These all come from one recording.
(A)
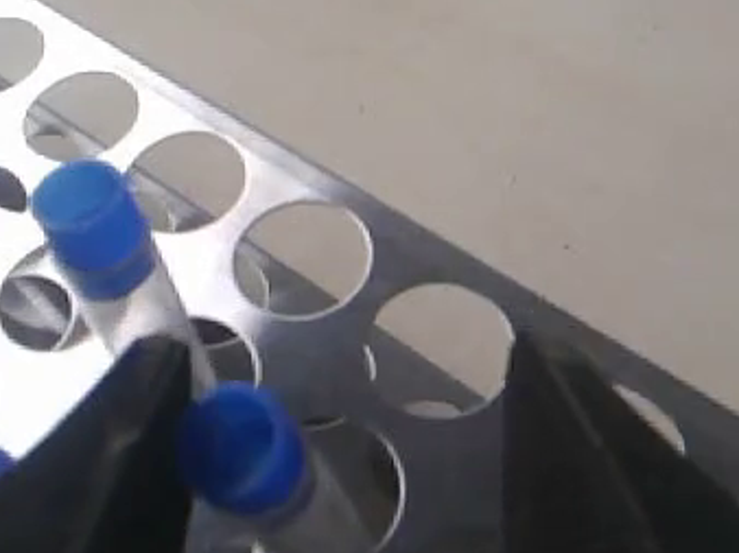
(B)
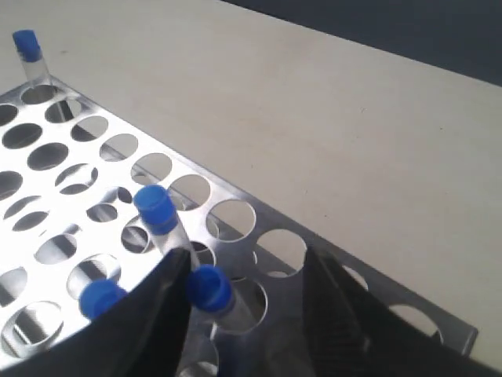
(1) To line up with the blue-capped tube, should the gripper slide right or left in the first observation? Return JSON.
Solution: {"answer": "left"}
